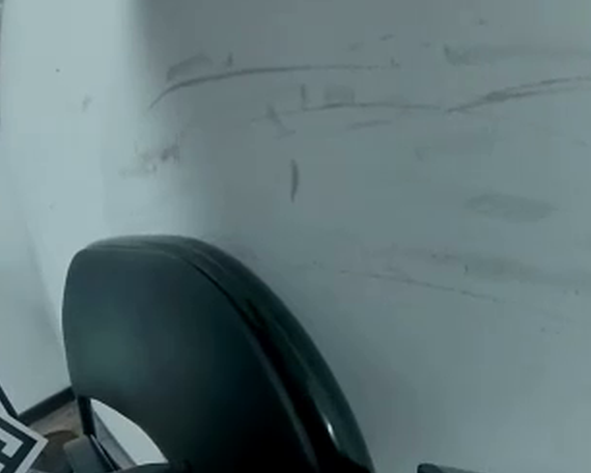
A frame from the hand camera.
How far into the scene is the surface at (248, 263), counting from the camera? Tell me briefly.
Measured from the camera, the surface at (248, 263) is 13.8 cm away.

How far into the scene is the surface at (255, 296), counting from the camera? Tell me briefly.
Measured from the camera, the surface at (255, 296) is 11.3 cm away.

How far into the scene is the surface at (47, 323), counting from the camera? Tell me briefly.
Measured from the camera, the surface at (47, 323) is 126.5 cm away.

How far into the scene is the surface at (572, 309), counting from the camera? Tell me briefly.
Measured from the camera, the surface at (572, 309) is 6.0 cm away.

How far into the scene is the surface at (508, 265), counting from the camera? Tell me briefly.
Measured from the camera, the surface at (508, 265) is 7.1 cm away.

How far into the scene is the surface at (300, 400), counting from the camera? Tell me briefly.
Measured from the camera, the surface at (300, 400) is 8.9 cm away.

